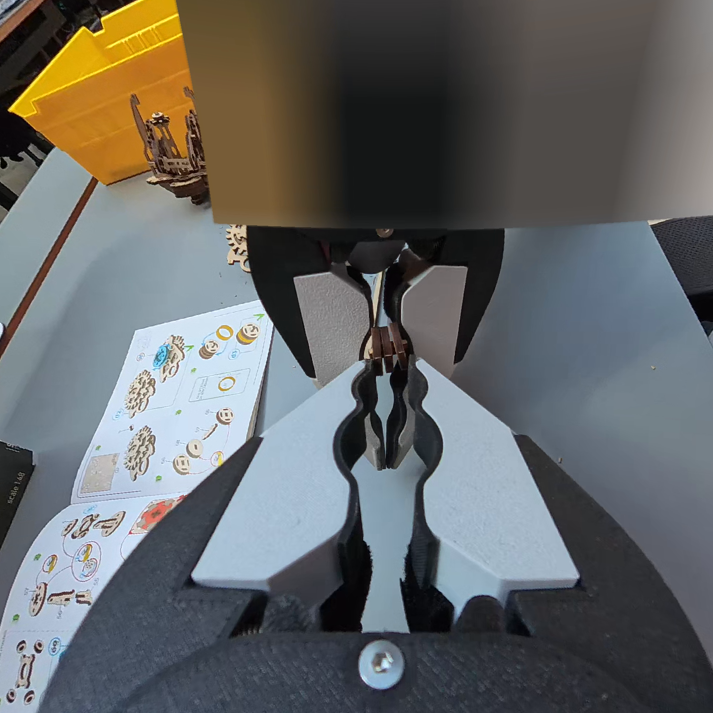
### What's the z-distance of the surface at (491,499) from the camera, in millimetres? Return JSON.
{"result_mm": 73}

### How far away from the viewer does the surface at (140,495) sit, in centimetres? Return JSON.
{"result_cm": 26}

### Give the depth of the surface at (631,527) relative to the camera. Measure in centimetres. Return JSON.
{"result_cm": 15}

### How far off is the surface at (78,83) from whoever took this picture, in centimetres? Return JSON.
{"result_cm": 46}

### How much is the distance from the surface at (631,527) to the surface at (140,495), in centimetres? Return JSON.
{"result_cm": 29}

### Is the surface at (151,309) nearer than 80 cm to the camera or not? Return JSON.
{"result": true}

